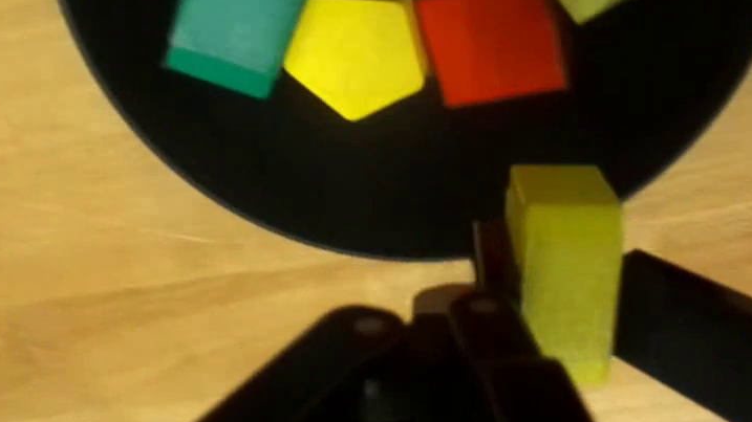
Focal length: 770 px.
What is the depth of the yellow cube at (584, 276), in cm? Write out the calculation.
Physical span ≈ 1.9 cm
Endpoints: (518, 276), (620, 276)
Apparent span = 620 − 518 = 102 px
Depth = focal length × physical span / apparent span = 770 × 1.9 / 102 = 14.3 cm
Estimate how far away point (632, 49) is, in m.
0.228
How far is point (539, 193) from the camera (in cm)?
14.9
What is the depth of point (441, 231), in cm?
23.4
